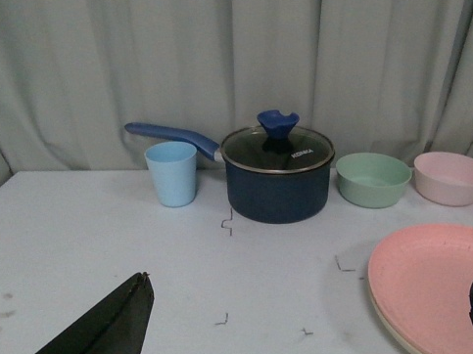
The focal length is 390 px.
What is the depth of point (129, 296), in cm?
8.7
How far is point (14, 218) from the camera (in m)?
0.580
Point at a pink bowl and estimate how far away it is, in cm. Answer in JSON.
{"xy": [457, 169], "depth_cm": 66.9}
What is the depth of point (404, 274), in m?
0.456
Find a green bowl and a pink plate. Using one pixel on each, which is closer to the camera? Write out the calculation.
Green bowl: pixel (363, 186), depth ~ 58.0 cm
Pink plate: pixel (422, 269), depth ~ 46.6 cm
Depths: 46.6 < 58.0
Closer: pink plate
